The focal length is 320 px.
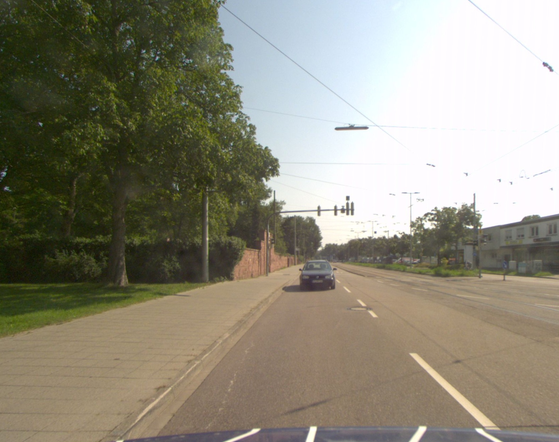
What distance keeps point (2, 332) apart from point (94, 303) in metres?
3.86

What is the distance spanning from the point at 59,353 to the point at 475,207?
48482mm

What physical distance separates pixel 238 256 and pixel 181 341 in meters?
12.2

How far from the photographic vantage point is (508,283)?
18.6 metres

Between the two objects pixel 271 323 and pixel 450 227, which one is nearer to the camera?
pixel 271 323

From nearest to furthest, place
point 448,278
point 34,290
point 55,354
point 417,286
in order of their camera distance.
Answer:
point 55,354, point 34,290, point 417,286, point 448,278

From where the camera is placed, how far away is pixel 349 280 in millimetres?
21271

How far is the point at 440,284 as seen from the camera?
707 inches

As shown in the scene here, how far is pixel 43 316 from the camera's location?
8.37m

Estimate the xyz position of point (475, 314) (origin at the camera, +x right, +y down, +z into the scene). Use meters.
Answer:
(5.63, 2.64, 8.41)

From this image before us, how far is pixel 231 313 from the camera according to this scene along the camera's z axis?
899cm

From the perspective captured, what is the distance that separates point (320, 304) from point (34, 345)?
778cm

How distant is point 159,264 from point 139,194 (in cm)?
417

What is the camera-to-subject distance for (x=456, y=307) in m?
9.50

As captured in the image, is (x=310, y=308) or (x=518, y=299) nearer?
(x=310, y=308)

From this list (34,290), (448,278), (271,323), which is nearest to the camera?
(271,323)

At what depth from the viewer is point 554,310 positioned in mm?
8794

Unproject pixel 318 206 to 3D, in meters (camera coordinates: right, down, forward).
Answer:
(3.41, -1.17, 27.07)

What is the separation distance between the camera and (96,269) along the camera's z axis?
58.4 ft

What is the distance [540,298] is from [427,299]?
4.63m

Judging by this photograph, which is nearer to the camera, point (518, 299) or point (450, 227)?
point (518, 299)

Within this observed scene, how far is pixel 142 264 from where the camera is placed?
1807 cm

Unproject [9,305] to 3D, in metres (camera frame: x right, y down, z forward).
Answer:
(-7.99, 2.59, 10.36)
